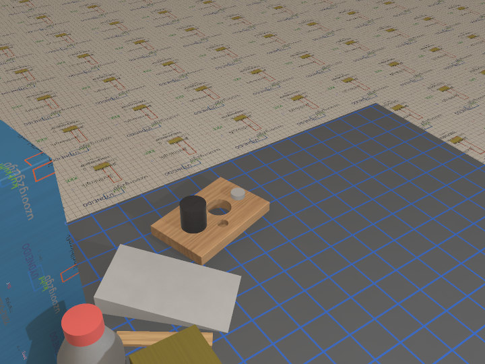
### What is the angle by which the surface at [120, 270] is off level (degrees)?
10°

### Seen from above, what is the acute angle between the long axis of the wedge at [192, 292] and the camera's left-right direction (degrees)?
10°

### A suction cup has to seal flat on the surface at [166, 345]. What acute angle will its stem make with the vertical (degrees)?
0°

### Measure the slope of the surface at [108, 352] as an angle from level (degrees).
65°

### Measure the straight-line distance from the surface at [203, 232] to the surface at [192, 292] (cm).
9 cm

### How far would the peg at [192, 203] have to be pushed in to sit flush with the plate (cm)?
3 cm

